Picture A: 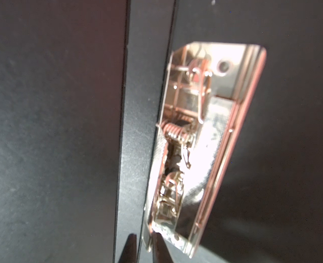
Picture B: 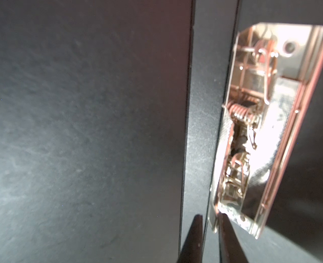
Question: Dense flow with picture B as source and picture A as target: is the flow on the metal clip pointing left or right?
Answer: left

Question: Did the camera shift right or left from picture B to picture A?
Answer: right

